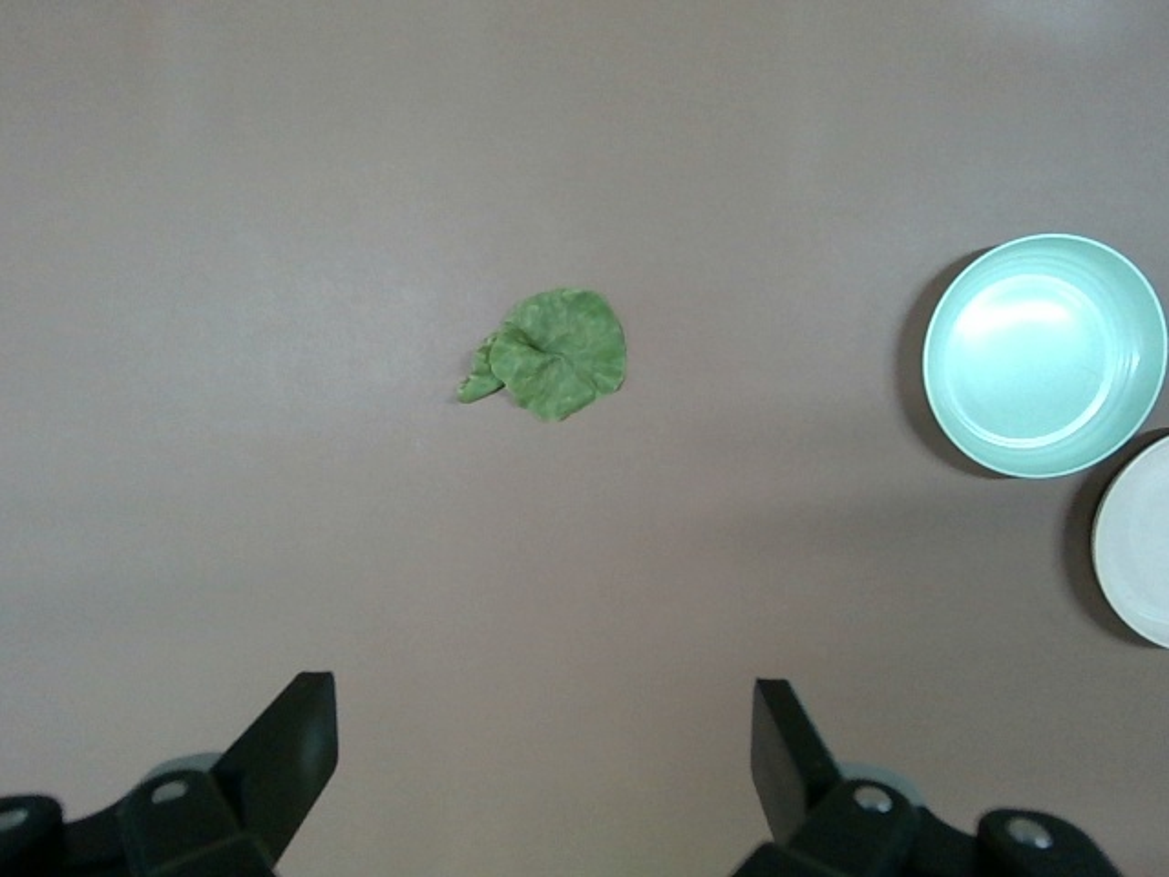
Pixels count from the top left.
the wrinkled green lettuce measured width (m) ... 0.117
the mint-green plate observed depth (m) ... 0.595
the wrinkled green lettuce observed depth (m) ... 0.599
